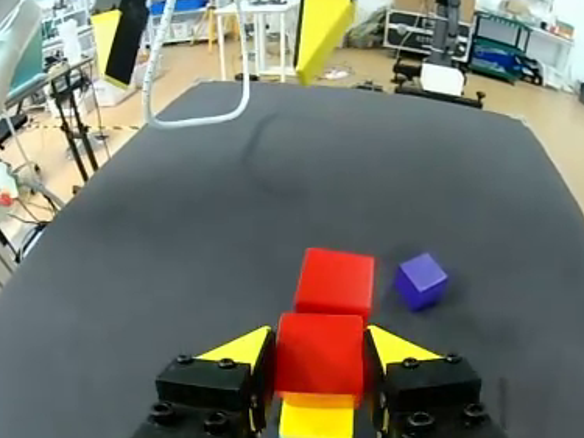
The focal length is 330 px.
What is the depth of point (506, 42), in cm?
335.0
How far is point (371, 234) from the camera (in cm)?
32.0
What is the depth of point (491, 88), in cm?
303.9
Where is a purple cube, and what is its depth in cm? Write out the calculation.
Pixel: (419, 281)
Edge pixels: (402, 295), (440, 267)
Apparent size = sqrt((440 - 402)**2 + (295 - 267)**2) = 47 px
Real size ~ 3.8 cm
Depth = focal length * real size / apparent size = 330 * 3.8 / 47 = 26.7 cm
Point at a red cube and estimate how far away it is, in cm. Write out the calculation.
Pixel: (337, 278)
Edge pixels: (299, 279), (370, 287)
Apparent size = sqrt((370 - 299)**2 + (287 - 279)**2) = 71 px
Real size ~ 3.0 cm
Depth = focal length * real size / apparent size = 330 * 3.0 / 71 = 13.9 cm
